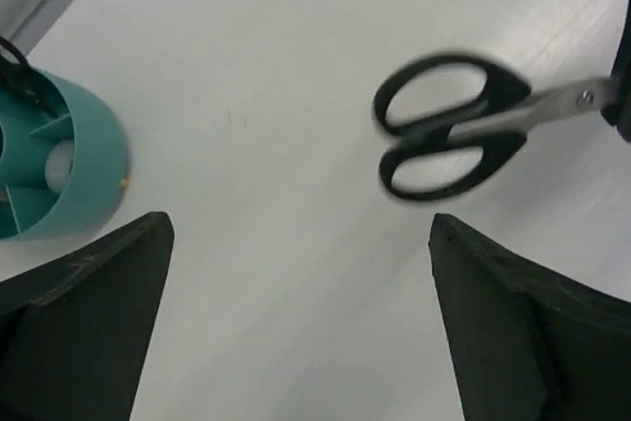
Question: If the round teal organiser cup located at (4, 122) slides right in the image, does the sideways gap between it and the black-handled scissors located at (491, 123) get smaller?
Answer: Yes.

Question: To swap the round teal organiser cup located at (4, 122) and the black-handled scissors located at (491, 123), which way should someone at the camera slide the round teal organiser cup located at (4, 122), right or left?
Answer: Right.

